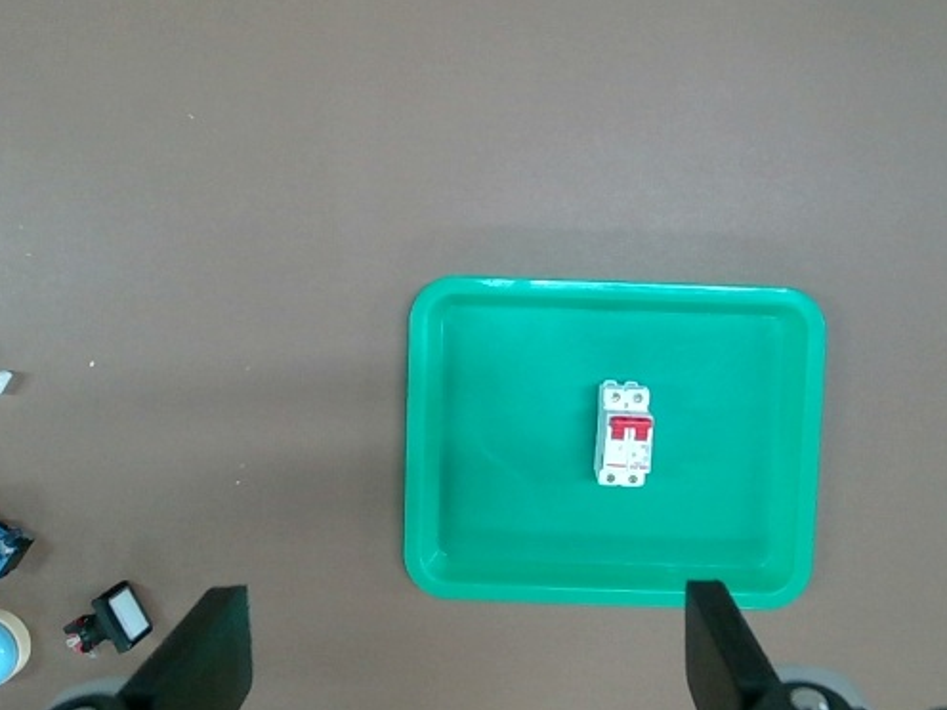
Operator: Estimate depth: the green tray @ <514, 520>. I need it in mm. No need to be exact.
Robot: 626
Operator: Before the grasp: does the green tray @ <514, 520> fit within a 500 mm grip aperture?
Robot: yes
